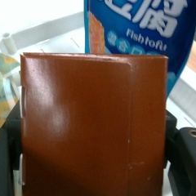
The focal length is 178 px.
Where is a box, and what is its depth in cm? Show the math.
Location: (92, 122)
Endpoints: (22, 124), (164, 124)
Span in pixels = 164 - 22 = 142 px
Real span ≈ 5.7 cm
Distance from the camera = focal length · real span / span in pixels = 178 · 5.7 / 142 = 7.1 cm
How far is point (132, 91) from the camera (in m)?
0.068
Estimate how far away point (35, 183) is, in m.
0.073
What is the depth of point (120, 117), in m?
0.069
